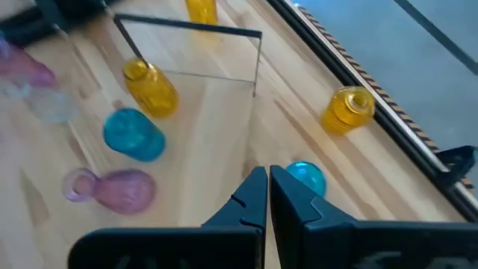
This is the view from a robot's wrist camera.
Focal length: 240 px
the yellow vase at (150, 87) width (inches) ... 2.2
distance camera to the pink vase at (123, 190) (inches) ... 12.7
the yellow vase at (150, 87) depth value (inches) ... 13.8
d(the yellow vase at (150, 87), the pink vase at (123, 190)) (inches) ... 5.8
